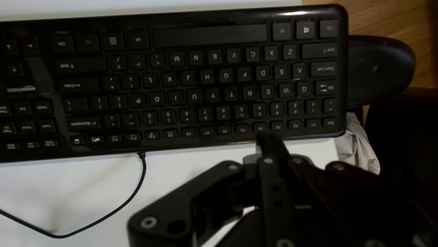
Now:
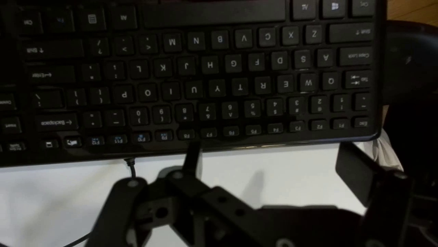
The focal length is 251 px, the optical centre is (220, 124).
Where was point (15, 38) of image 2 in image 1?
[51, 56]
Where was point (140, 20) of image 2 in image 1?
[151, 41]
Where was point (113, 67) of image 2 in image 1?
[129, 79]
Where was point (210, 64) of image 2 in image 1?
[207, 76]
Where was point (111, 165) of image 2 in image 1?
[125, 158]
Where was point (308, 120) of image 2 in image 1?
[287, 121]
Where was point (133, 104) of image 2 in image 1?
[145, 108]
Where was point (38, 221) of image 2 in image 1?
[63, 205]
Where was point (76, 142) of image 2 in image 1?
[99, 139]
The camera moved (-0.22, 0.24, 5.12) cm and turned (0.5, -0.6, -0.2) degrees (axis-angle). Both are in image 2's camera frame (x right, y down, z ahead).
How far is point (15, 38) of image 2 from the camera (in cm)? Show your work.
Match in image 1: (51, 56)
Lens distortion: small
Corrected for the turn = (51, 56) rotated by (-0.5, 0.6, 0.2) degrees = (55, 58)
Disparity in x = 55 - 15 = 40 px
Pixels from centre = 55 - 220 = -165 px
Depth = (focal length × move right - pixels from centre × move ahead) / disparity = (251 × (-0.22) - (-165) × 5.12) / 40 = (-55.22 - (-844.8)) / 40 = 789.58 / 40 = 19.7 cm
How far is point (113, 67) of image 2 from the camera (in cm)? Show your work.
Match in image 1: (129, 79)
Lens distortion: small
Corrected for the turn = (129, 79) rotated by (-0.5, 0.6, 0.2) degrees = (132, 81)
Disparity in x = 132 - 113 = 19 px
Pixels from centre = 132 - 220 = -88 px
Depth = (focal length × move right - pixels from centre × move ahead) / disparity = (251 × (-0.22) - (-88) × 5.12) / 19 = (-55.22 - (-450.56)) / 19 = 395.34 / 19 = 20.8 cm
